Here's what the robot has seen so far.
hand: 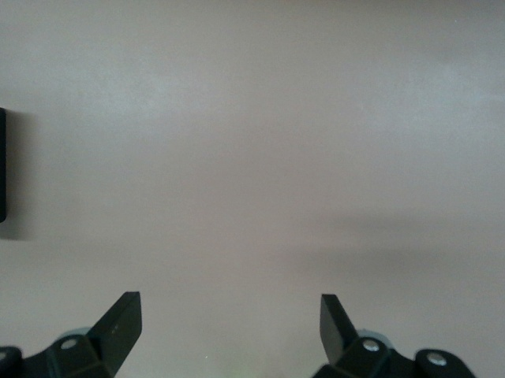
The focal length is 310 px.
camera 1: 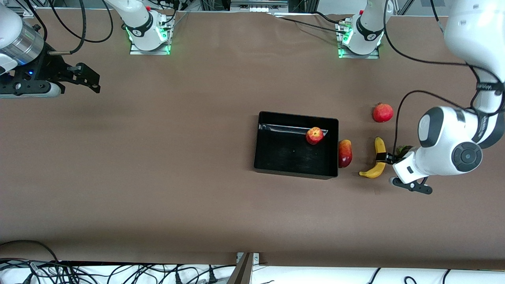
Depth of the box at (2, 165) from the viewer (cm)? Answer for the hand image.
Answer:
56.7cm
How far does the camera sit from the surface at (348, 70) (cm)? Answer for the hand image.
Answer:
55.0cm
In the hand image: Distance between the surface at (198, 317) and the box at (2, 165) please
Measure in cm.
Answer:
47.7cm
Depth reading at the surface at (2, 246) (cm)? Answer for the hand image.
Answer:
60.0cm
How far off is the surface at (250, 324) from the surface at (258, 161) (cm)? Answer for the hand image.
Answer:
33.5cm
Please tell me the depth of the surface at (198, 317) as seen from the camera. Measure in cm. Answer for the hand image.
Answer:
62.5cm
